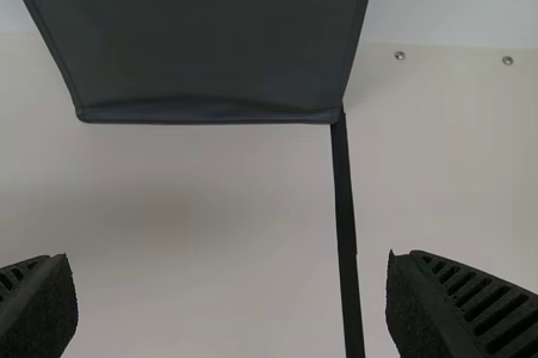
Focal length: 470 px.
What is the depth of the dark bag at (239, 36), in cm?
43.1
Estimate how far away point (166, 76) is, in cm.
46.5
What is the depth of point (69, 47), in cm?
43.6
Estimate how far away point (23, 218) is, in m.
0.472
